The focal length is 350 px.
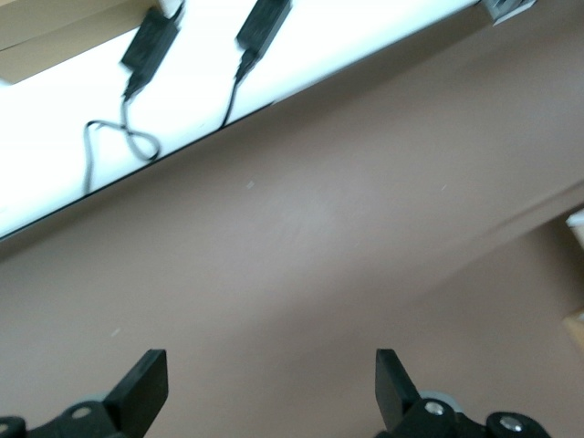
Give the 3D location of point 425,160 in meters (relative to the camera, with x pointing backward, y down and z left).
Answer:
(-0.557, -0.099, -0.207)

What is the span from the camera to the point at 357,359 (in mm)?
544

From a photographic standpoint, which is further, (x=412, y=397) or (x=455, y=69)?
(x=455, y=69)

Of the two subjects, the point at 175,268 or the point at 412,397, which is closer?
the point at 412,397

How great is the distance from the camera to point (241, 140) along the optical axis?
568 mm

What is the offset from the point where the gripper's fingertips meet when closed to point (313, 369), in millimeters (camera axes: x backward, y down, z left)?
(-382, 164, -39)

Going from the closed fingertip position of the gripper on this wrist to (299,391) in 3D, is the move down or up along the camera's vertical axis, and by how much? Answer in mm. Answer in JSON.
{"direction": "down", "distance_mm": 199}

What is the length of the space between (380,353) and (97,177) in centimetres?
56.6

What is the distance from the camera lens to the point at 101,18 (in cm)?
49.1

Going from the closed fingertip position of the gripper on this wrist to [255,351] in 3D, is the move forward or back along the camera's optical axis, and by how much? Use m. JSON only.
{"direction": "forward", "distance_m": 0.386}

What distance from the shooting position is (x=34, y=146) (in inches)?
22.22

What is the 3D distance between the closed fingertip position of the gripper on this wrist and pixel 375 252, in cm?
41.0

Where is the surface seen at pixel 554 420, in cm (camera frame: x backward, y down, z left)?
(-52.8, 29.6, -39.0)

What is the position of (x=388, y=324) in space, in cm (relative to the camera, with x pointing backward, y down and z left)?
(-54.5, 15.7, -14.4)

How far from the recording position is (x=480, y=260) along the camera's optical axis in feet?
1.786

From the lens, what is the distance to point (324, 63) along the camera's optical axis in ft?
1.854

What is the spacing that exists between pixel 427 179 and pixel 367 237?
13.2 centimetres

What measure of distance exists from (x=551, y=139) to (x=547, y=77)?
10.0 centimetres

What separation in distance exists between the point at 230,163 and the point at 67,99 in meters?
0.282

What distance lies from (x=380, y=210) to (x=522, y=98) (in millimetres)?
289

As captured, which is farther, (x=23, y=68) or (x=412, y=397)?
(x=23, y=68)

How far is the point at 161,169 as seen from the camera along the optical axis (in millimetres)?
570

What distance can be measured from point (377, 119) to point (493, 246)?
269mm

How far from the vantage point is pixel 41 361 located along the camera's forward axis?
0.564 meters

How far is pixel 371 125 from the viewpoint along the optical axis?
1.843 ft
